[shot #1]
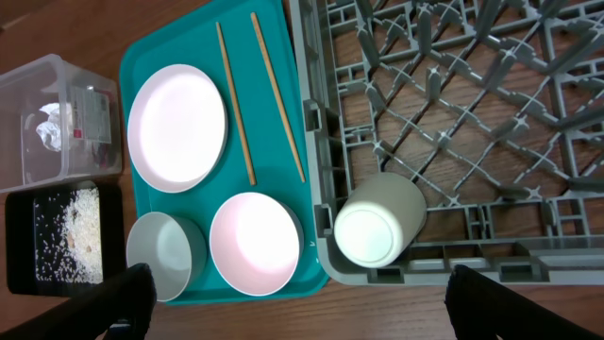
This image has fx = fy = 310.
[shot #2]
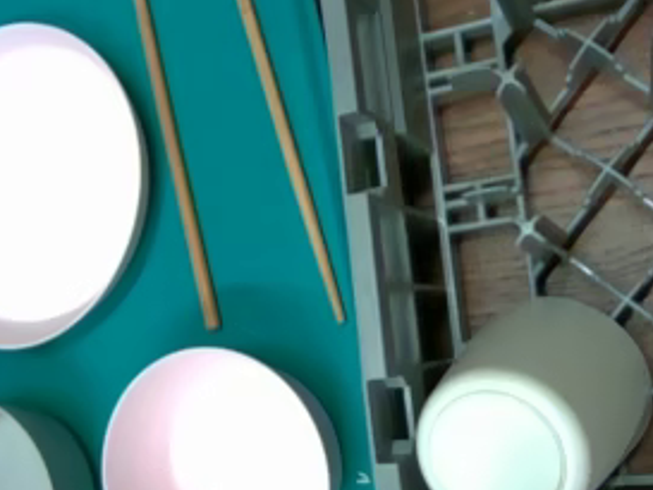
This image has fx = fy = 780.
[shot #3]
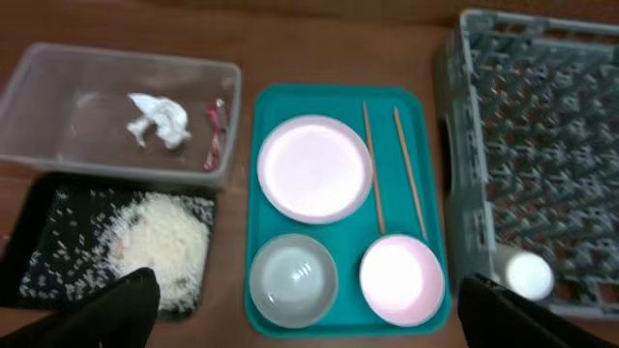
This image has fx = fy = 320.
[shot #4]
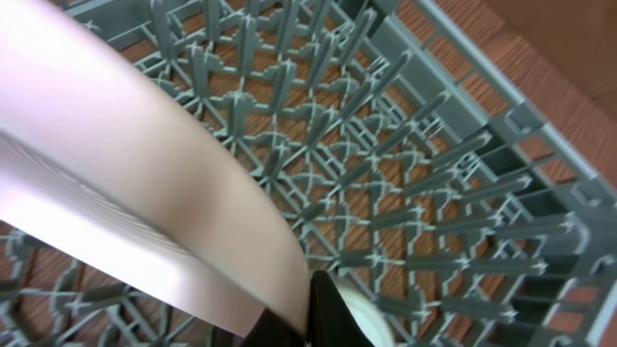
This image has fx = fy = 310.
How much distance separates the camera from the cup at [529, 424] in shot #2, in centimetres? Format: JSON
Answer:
{"estimate_cm": 23.2}
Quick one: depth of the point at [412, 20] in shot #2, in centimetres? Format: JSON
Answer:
{"estimate_cm": 35.7}
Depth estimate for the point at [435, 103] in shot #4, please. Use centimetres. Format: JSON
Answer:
{"estimate_cm": 29.0}
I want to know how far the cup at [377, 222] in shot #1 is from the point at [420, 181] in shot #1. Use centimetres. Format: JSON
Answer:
{"estimate_cm": 11.9}
